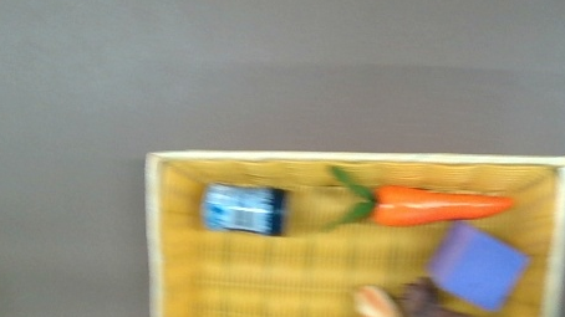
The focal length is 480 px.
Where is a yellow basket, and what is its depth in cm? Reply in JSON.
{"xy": [244, 302], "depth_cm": 52.6}
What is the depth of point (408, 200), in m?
0.469
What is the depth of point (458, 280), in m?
0.453
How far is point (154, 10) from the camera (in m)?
0.485
